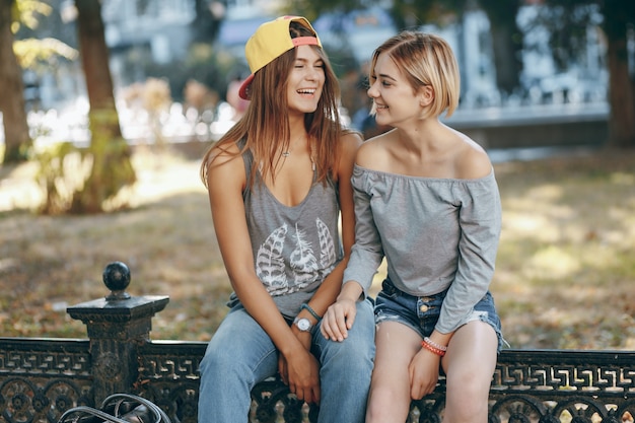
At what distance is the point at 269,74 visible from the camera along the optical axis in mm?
3174

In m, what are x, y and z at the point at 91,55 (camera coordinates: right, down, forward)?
(-3.44, -2.38, 13.19)

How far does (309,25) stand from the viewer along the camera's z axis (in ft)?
10.5

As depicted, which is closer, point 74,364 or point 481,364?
point 481,364

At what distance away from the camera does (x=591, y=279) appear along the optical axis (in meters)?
6.72

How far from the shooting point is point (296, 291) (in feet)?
10.5

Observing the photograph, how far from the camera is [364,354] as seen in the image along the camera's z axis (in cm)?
287

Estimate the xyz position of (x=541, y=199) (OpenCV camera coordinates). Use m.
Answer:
(2.87, -0.16, 11.12)

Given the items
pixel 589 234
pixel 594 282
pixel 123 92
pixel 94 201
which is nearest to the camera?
pixel 594 282

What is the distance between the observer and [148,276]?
24.2ft

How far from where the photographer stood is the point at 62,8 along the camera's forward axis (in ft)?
139

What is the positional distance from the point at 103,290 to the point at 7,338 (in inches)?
133

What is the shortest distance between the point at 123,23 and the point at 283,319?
46.2 meters

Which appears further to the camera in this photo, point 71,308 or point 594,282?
point 594,282

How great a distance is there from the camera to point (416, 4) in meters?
16.9

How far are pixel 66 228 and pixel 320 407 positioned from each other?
300 inches

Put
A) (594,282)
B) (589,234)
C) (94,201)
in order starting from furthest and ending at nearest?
(94,201), (589,234), (594,282)

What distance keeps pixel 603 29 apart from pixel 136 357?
12603 millimetres

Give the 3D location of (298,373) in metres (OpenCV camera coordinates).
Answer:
(-0.06, 0.55, 2.94)

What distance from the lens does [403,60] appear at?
298cm

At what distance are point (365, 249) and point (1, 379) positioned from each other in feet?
5.15

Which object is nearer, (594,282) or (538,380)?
(538,380)

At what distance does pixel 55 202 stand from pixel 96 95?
2648 mm
